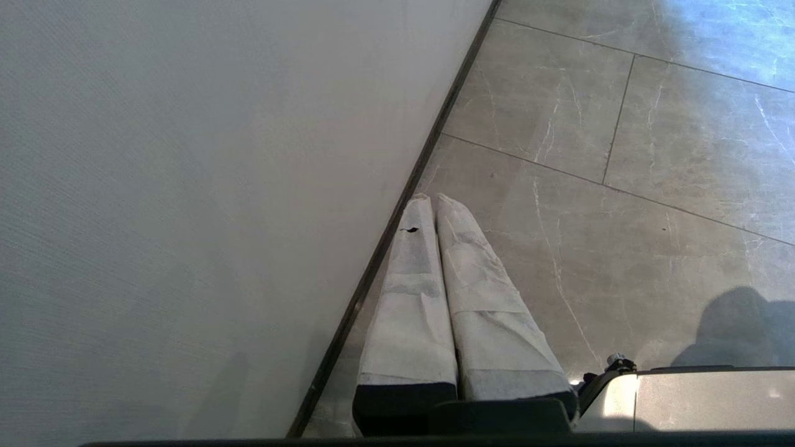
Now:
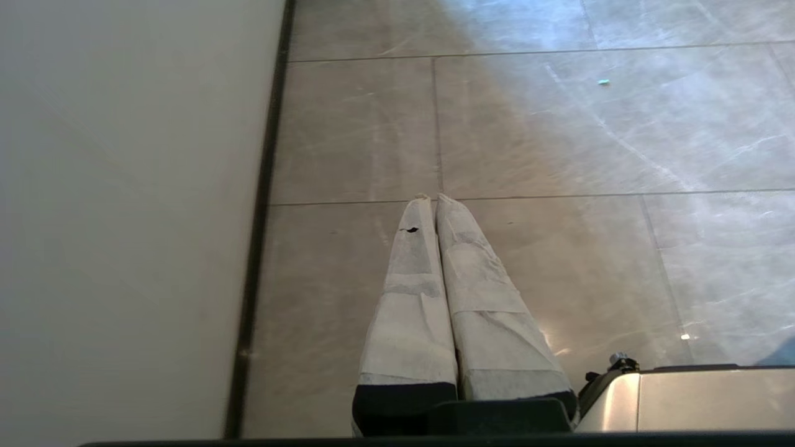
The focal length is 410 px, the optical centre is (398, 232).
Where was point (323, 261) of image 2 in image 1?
[475, 196]
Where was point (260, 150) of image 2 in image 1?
[451, 83]
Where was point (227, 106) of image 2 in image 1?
[454, 28]
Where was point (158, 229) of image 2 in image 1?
[394, 97]
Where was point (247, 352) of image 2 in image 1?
[386, 245]
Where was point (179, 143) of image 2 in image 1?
[427, 37]
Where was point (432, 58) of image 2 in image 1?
[634, 55]
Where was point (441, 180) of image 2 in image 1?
[606, 167]
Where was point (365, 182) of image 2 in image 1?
[533, 144]
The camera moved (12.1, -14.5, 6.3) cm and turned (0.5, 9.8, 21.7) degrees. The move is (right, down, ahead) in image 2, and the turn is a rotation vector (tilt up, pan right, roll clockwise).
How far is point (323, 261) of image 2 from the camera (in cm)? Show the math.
Same point in image 1: (475, 196)
Lens distortion: small
With the camera's turn undone = (475, 196) rotated by (-0.5, -9.8, -21.7) degrees = (388, 188)
Disparity in y = 188 - 261 = -73 px
Pixels from centre = 188 - 232 = -44 px
Depth = (focal length * move down - pixels from centre * move ahead) / disparity = (410 * (-14.5) - (-44) * 6.3) / (-73) = (-5945 - (-277.2)) / (-73) = -5667.8 / (-73) = 77.6 cm
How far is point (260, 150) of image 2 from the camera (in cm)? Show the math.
Same point in image 1: (451, 83)
Lens distortion: small
With the camera's turn undone = (451, 83) rotated by (-0.5, -9.8, -21.7) degrees = (324, 90)
Disparity in x = 324 - 260 = 64 px
Pixels from centre = 324 - 398 = -74 px
Depth = (focal length * move right - pixels from centre * move ahead) / disparity = (410 * 12.1 - (-74) * 6.3) / 64 = (4961 - (-466.2)) / 64 = 5427.2 / 64 = 84.8 cm
